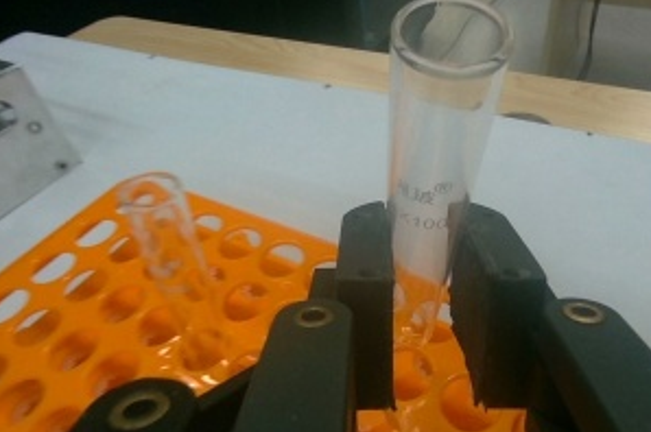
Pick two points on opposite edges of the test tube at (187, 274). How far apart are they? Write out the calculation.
Actual size ≈ 1.4 cm
Endpoints: (157, 285), (205, 269)
Size in the image = √((205 − 157)² + (285 − 269)²) = 51 px
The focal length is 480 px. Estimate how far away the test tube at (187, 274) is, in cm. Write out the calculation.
Depth = focal length × actual size / size in the image = 480 × 1.4 / 51 = 13.2 cm
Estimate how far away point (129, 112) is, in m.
0.38
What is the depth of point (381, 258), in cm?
8.3
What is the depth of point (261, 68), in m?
0.46
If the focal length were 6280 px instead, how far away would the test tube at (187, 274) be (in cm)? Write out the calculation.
Depth = focal length × actual size / size in the image = 6280 × 1.4 / 51 = 172.4 cm
